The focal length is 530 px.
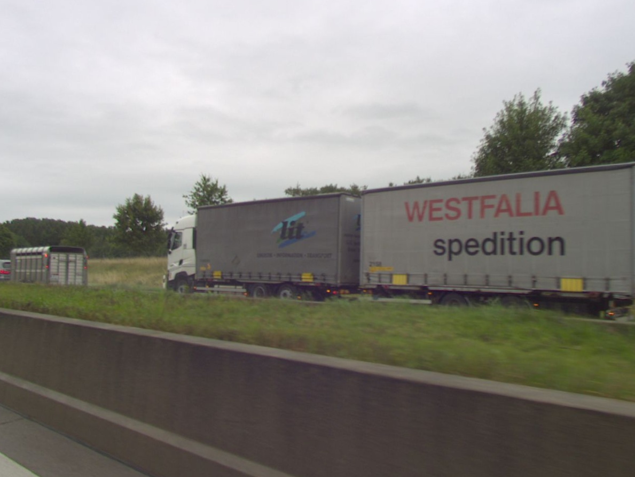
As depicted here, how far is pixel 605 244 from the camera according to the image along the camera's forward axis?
1309 cm

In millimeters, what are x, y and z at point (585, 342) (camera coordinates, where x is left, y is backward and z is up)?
(-1956, -3968, -738)

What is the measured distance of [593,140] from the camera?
1342 inches

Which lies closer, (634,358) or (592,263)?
(634,358)

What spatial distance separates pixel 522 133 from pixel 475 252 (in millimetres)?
27825

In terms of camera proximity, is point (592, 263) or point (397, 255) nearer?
point (592, 263)

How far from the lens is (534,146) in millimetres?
37293

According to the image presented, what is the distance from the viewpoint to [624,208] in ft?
42.5

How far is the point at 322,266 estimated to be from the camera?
1840 centimetres

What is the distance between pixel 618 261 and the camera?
42.5 feet

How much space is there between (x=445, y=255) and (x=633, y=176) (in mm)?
5009

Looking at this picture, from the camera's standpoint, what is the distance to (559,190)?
13.9 m

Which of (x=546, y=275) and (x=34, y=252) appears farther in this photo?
(x=34, y=252)

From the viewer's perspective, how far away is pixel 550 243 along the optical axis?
45.5ft

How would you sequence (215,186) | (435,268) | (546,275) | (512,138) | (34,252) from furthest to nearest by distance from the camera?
(215,186), (512,138), (34,252), (435,268), (546,275)

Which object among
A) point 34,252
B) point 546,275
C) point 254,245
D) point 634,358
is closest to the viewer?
point 634,358

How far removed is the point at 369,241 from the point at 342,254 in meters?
1.17

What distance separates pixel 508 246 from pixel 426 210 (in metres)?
2.67

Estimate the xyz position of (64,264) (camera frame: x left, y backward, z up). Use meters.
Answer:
(11.27, -23.24, -1.12)

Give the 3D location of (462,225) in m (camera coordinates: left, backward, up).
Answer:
(-4.11, -15.40, 0.35)

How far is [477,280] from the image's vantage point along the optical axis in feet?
49.4

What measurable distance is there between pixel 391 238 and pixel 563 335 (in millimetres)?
12894

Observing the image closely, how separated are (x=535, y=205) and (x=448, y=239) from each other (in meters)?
2.52
